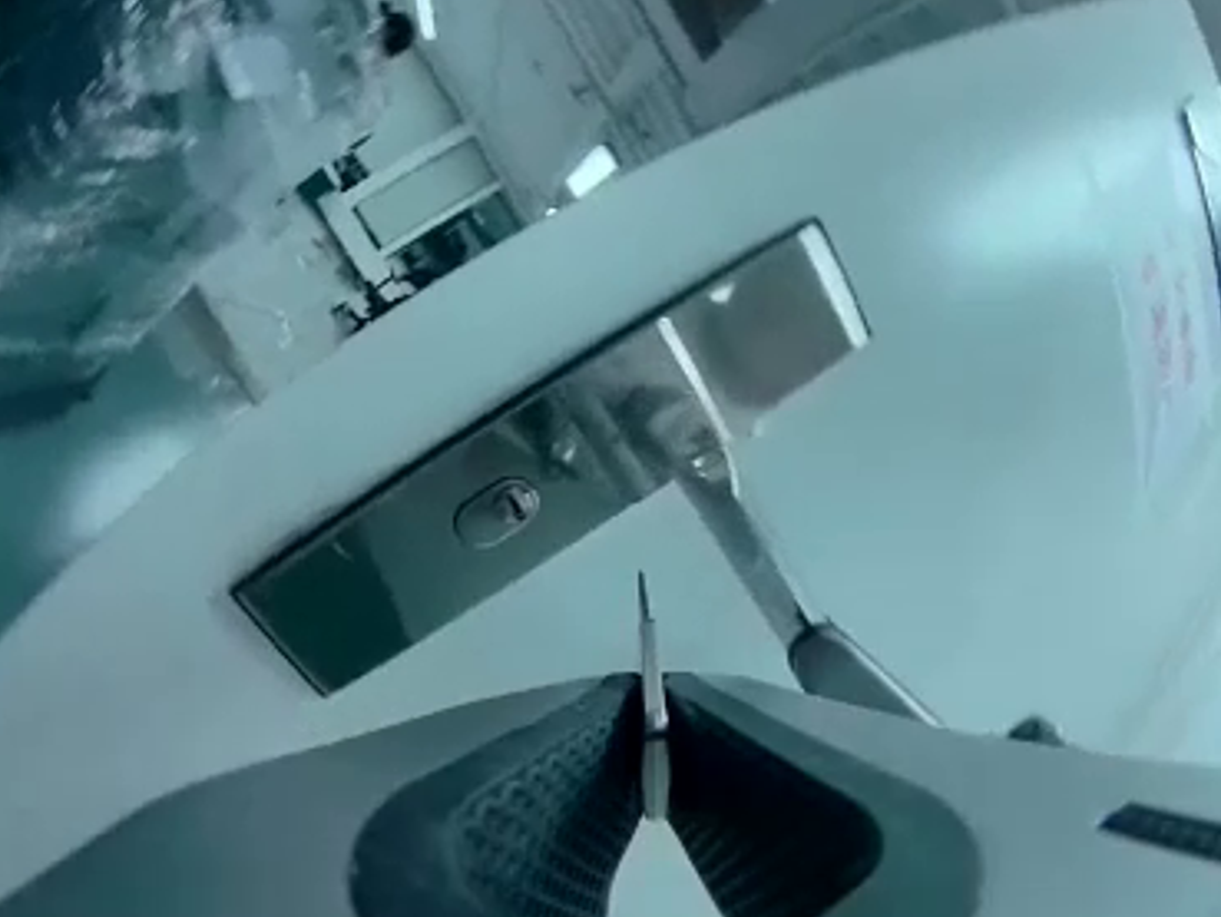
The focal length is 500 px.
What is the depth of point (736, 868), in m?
0.078
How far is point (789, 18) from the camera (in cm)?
132.0
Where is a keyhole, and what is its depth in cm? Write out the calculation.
Position in the image: (501, 518)
Opposite edges: (463, 540), (534, 486)
Span in the image = √((534 - 463)² + (540 - 486)²) = 89 px
True span ≈ 4.1 cm
Distance = focal length × true span / span in the image = 500 × 4.1 / 89 = 23.0 cm
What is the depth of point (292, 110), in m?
0.592
